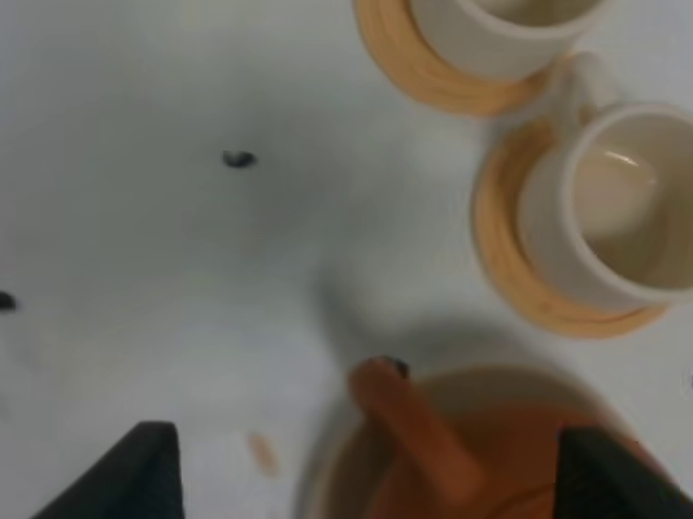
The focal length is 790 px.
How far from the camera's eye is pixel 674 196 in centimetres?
27.9

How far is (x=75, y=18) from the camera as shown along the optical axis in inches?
11.36

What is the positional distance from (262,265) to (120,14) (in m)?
0.11

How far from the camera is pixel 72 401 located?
26.1cm

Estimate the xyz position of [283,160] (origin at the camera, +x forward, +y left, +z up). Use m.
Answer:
(0.283, 0.023, 0.036)

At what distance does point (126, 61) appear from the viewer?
286 millimetres

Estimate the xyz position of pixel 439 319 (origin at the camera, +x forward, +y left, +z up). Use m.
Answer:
(0.278, -0.033, -0.021)

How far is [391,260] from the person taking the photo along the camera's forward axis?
0.28 meters

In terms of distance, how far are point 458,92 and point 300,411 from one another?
0.13m

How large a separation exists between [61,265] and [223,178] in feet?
0.20

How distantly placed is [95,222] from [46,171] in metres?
0.03

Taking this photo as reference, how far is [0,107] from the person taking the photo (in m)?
0.28

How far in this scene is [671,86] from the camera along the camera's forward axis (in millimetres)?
299

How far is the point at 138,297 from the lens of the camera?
0.27 meters
